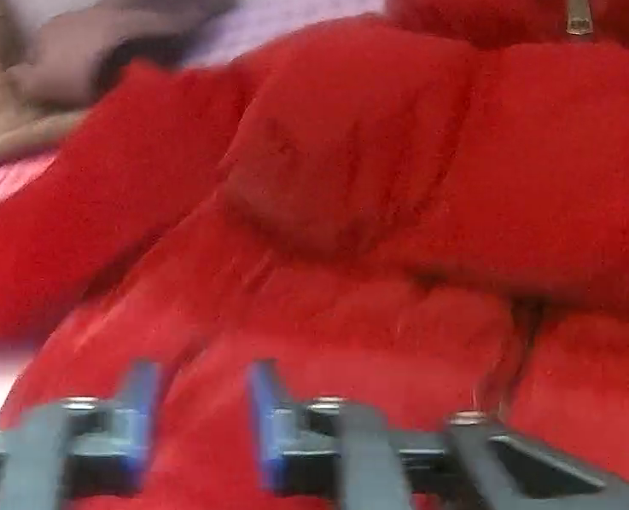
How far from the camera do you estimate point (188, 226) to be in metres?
0.369

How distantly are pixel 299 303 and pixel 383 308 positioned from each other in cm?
4.3

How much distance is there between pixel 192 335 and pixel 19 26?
703 millimetres

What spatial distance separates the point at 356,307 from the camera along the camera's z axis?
0.292 meters

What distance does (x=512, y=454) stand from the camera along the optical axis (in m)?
0.087

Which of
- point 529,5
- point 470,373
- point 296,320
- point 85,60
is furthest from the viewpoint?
point 85,60

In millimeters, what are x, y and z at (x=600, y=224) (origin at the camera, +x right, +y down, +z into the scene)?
(132, -13, 273)

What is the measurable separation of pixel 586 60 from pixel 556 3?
5.3 cm

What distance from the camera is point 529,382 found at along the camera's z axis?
0.766 ft

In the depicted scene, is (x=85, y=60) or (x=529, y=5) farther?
(x=85, y=60)

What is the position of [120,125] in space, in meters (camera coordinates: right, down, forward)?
(-0.129, -0.087, 0.410)

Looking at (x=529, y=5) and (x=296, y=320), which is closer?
(x=296, y=320)

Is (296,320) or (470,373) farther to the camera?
(296,320)

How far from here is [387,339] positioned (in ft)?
0.886

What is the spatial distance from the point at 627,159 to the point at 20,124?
0.637 m

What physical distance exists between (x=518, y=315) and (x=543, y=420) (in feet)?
0.190

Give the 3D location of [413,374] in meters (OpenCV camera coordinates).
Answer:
(0.040, 0.047, 0.251)

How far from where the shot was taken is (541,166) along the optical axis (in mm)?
310

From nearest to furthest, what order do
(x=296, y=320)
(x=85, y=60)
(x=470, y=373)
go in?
(x=470, y=373)
(x=296, y=320)
(x=85, y=60)

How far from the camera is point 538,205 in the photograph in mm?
296

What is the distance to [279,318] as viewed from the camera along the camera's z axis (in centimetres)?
30.2

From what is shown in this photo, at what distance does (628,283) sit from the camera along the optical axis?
0.247 m

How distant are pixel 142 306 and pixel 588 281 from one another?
22.6cm
